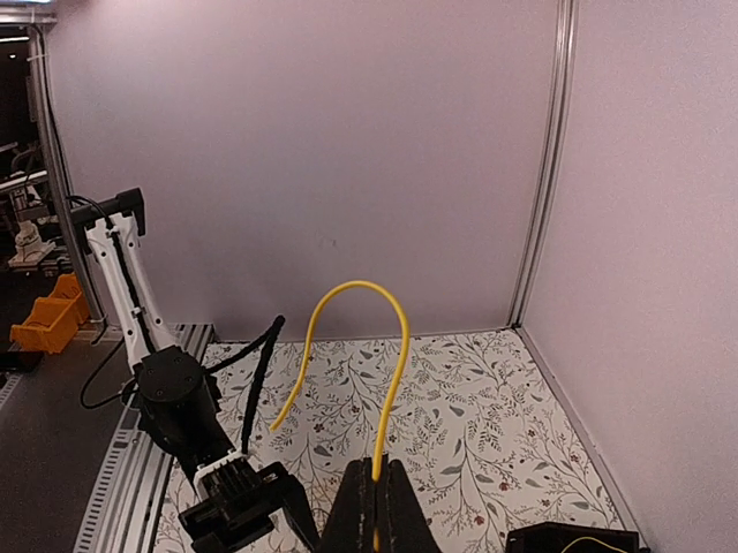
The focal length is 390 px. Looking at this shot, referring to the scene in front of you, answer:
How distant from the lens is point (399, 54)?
62.4 cm

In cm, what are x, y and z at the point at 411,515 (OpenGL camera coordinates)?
(0.8, -4.7, -6.6)

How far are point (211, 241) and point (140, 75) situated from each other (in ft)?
1.221

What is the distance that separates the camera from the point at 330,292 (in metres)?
0.856

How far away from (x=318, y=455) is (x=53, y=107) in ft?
2.814

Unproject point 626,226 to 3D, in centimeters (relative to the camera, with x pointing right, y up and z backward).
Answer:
(41.0, 7.6, -53.6)

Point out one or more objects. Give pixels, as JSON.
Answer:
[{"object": "pinched cable", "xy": [405, 347]}]

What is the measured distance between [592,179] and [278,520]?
758 mm

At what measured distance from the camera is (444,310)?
909mm

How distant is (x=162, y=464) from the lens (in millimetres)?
534

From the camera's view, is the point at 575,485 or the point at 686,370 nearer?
the point at 686,370

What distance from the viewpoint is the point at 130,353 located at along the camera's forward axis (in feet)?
1.145

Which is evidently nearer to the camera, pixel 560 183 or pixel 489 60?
pixel 489 60

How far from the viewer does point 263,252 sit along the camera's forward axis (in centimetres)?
79.8

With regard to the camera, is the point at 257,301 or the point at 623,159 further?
the point at 257,301

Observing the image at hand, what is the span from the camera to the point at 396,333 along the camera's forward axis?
0.920 meters

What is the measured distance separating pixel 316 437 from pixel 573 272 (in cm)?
56.4

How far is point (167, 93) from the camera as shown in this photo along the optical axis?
24.19 inches
